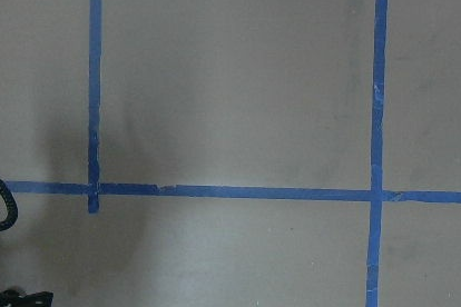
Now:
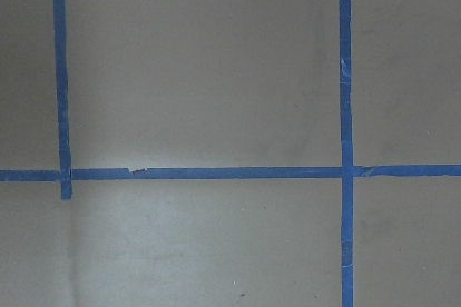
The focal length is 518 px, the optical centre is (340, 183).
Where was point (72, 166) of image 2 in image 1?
[101, 180]
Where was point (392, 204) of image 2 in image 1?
[419, 229]
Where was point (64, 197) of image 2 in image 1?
[90, 211]
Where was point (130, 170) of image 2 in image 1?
[159, 187]
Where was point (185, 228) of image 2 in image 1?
[211, 247]
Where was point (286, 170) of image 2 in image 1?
[315, 192]
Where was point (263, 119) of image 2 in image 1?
[294, 141]
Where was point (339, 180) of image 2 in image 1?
[367, 204]
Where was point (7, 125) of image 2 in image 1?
[37, 137]
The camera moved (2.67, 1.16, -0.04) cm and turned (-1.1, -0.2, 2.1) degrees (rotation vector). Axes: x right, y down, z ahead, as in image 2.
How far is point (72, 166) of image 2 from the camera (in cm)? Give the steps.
Match in image 1: (101, 180)
Lens distortion: small
Corrected for the turn = (101, 180) rotated by (1.1, 0.2, -2.1) degrees = (103, 179)
Parallax in x = 103 - 72 = 31 px
Pixels from centre = 103 - 340 = -237 px
Depth = (focal length × move right - pixels from centre × move ahead) / parallax = (518 × 2.67 - (-237) × (-0.04)) / 31 = (1383.06 - 9.48) / 31 = 1373.58 / 31 = 44.3 cm
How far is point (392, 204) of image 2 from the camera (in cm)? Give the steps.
Match in image 1: (419, 229)
Lens distortion: small
Corrected for the turn = (419, 229) rotated by (1.1, 0.2, -2.1) degrees = (422, 216)
Parallax in x = 422 - 392 = 30 px
Pixels from centre = 422 - 340 = 82 px
Depth = (focal length × move right - pixels from centre × move ahead) / parallax = (518 × 2.67 - 82 × (-0.04)) / 30 = (1383.06 - (-3.28)) / 30 = 1386.34 / 30 = 46.2 cm
